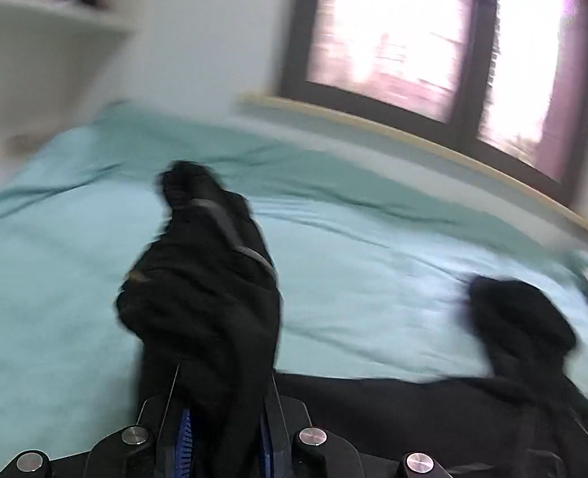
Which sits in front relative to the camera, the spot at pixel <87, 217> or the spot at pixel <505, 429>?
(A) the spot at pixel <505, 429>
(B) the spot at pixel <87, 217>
(A)
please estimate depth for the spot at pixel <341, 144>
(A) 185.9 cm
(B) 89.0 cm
(B)
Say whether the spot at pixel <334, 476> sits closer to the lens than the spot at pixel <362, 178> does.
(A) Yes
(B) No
(A)
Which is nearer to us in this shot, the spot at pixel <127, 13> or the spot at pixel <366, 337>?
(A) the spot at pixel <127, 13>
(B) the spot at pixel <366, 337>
(B)
